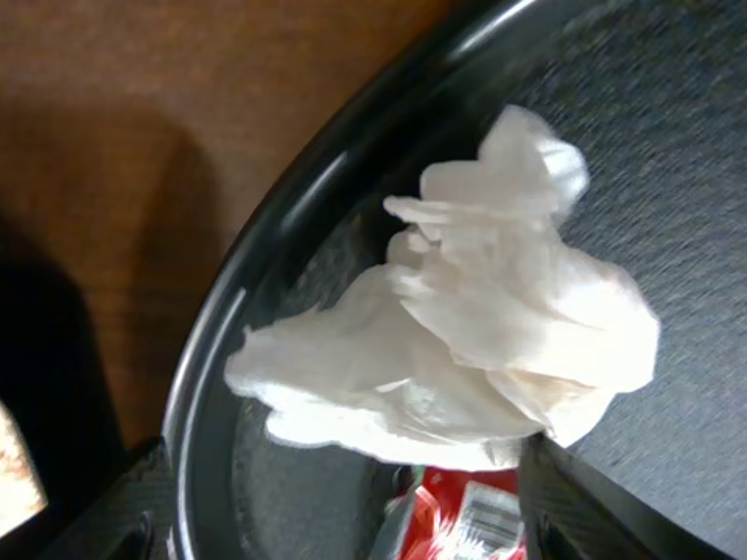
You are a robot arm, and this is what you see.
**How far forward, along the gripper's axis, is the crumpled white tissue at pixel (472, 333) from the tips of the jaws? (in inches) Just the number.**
0.4

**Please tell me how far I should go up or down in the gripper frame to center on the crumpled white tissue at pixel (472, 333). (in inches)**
0.9 up

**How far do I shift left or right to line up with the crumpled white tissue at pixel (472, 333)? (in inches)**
0.9 right

